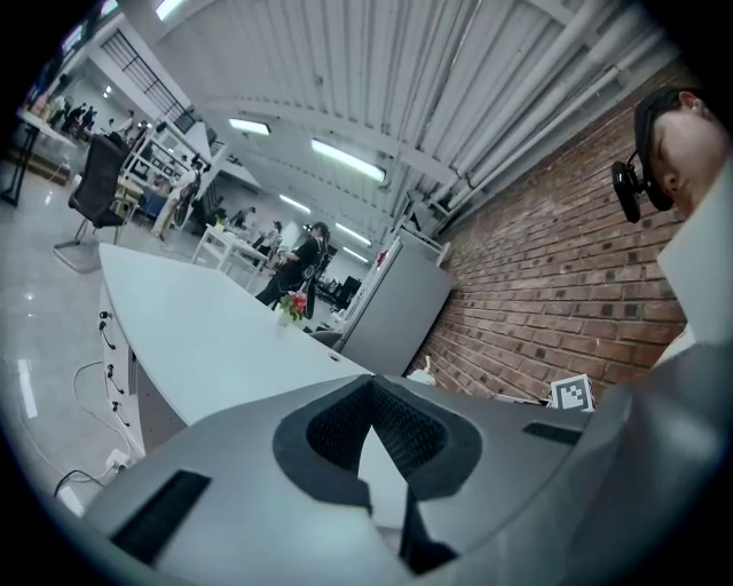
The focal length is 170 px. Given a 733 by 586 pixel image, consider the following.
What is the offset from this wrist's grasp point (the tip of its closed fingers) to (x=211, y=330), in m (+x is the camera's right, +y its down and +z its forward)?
(-0.410, 0.047, 0.236)

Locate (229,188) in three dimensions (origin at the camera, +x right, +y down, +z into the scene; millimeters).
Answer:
(-4225, -3125, 3944)

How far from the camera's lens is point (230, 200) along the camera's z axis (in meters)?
4.021

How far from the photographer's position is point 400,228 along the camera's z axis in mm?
1838

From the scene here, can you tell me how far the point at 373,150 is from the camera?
2154 mm

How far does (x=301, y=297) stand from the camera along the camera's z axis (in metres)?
0.666

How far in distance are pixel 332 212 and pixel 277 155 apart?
2.047 m

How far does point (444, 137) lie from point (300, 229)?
4171 mm

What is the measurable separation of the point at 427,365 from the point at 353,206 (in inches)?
169.56

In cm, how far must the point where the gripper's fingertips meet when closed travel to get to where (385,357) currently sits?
116.8

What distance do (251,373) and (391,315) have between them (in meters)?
0.977

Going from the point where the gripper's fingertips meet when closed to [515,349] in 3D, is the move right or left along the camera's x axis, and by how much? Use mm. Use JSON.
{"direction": "right", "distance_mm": 583}

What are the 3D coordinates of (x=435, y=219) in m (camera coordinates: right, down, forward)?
(1.020, -1.100, 2.438)

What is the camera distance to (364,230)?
446.3cm

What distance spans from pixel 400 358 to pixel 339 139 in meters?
3.119

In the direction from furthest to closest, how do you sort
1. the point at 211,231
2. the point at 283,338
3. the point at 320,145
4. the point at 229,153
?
the point at 229,153 > the point at 320,145 > the point at 211,231 > the point at 283,338

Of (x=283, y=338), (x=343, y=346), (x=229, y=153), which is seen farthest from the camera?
(x=229, y=153)

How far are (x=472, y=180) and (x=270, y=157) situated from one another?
15.325 feet

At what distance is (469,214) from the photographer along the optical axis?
1937 mm

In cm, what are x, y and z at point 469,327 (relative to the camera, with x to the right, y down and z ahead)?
(58.7, 21.8, 92.3)

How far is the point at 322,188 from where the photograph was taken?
3925 millimetres

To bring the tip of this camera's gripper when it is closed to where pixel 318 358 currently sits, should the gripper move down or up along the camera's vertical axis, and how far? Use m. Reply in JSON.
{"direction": "down", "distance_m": 0.191}

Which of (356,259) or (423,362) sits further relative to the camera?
(356,259)

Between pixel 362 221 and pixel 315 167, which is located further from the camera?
pixel 362 221

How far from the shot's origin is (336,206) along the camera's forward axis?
171.93 inches

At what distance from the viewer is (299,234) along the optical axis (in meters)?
4.587

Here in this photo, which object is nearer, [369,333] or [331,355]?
[331,355]
